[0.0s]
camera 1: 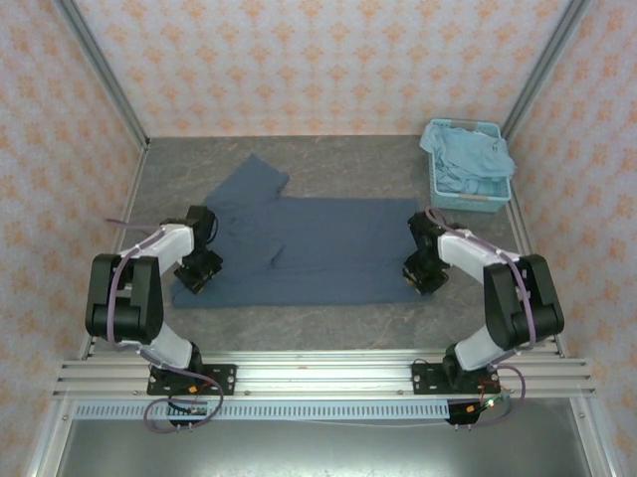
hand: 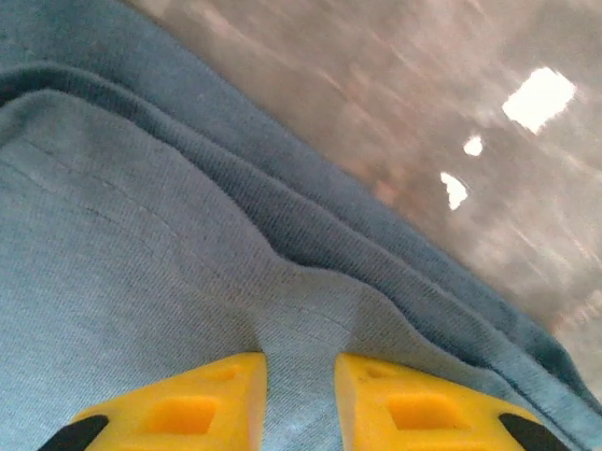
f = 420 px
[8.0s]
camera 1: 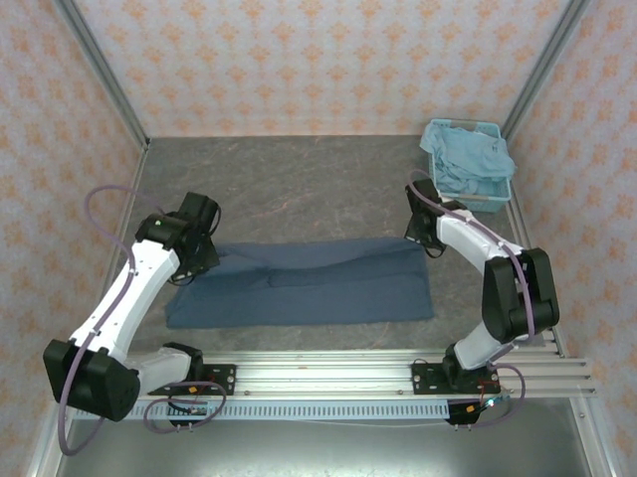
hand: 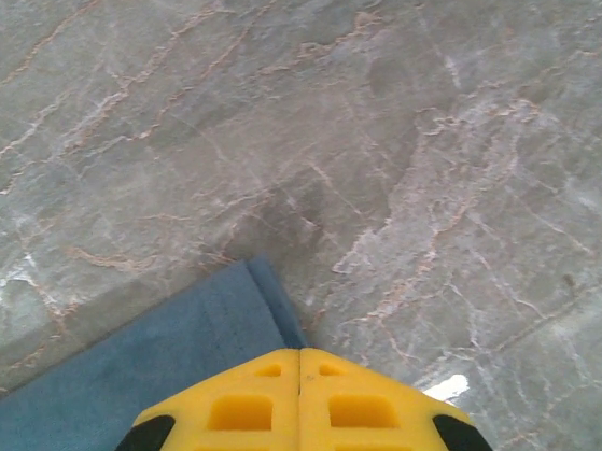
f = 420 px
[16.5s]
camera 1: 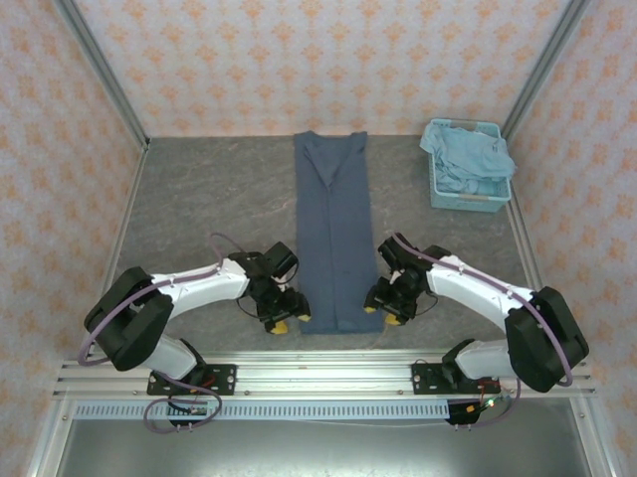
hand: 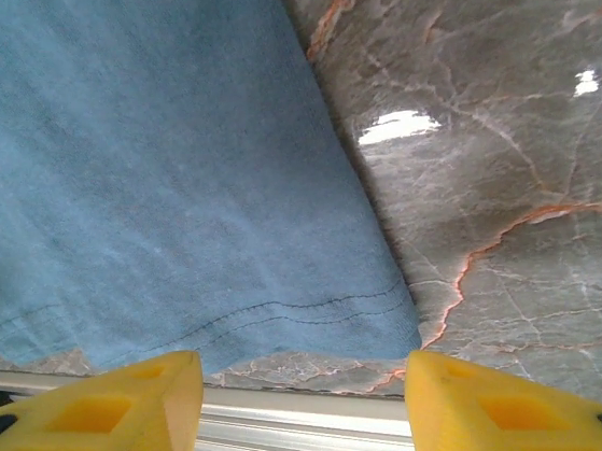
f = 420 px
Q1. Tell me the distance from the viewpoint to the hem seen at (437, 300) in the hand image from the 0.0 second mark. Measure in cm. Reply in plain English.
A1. The camera is separated from the hem seen at (437, 300) in the hand image from the 0.0 second mark by 7.6 cm.

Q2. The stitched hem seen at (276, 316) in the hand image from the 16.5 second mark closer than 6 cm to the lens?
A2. No

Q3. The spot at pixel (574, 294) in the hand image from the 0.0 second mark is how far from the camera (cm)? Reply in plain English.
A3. The spot at pixel (574, 294) in the hand image from the 0.0 second mark is at a depth of 8.2 cm.

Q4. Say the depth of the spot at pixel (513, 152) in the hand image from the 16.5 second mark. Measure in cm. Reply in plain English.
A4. The spot at pixel (513, 152) in the hand image from the 16.5 second mark appears at a camera distance of 8.4 cm.

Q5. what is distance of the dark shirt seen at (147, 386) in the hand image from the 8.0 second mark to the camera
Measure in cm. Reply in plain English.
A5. The distance between the lens and the dark shirt seen at (147, 386) in the hand image from the 8.0 second mark is 14.6 cm.

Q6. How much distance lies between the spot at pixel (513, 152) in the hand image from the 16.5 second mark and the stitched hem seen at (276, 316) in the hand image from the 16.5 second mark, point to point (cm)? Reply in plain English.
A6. The real-world distance between the spot at pixel (513, 152) in the hand image from the 16.5 second mark and the stitched hem seen at (276, 316) in the hand image from the 16.5 second mark is approximately 8.2 cm.

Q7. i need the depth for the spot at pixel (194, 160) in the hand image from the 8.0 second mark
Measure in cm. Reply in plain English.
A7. The estimated depth of the spot at pixel (194, 160) in the hand image from the 8.0 second mark from the camera is 15.1 cm.

